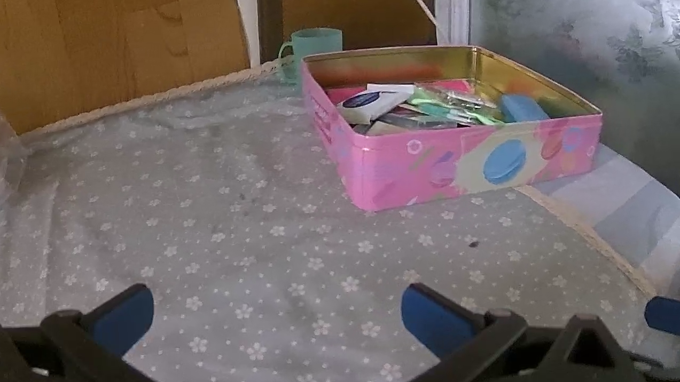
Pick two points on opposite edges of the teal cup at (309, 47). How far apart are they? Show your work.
Physical size ≈ 11.6 cm
Endpoints: (278, 72), (334, 28)
Size in the image = √((334 - 278)² + (72 - 28)²) = 71 px
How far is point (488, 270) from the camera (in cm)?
27.3
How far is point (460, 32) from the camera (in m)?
0.685
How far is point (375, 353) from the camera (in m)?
0.230
